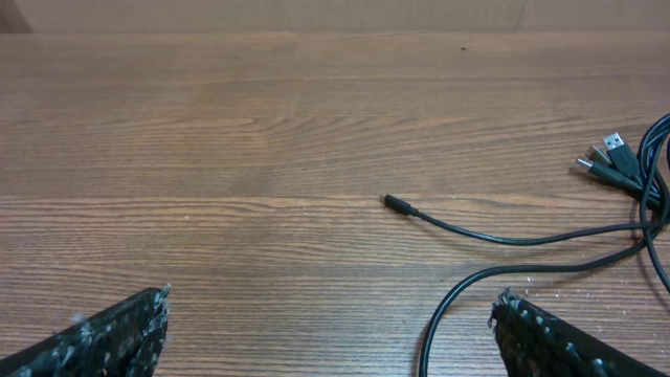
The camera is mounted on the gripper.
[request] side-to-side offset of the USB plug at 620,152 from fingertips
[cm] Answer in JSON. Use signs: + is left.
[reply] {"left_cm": -25.6}
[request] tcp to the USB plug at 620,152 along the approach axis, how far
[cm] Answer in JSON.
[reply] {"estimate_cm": 21.7}
